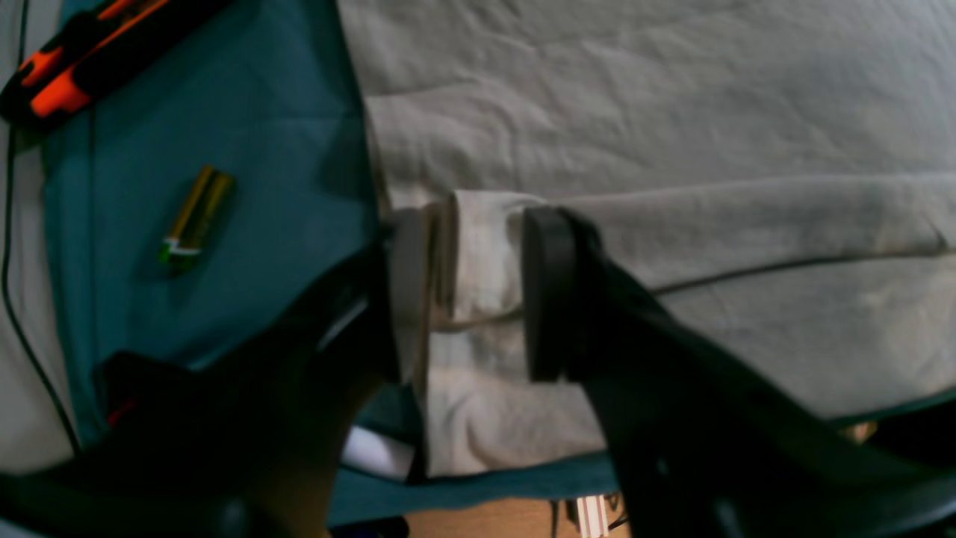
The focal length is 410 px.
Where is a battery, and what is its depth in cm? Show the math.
Position in the image: (196, 217)
Edges: (171, 267), (221, 172)
Span in pixels = √((221 − 171)² + (267 − 172)²) = 107 px
True span ≈ 5.0 cm
Depth = focal length × true span / span in pixels = 410 × 5.0 / 107 = 19.2 cm
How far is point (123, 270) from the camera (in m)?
0.197
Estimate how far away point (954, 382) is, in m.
0.208
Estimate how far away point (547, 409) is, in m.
0.198
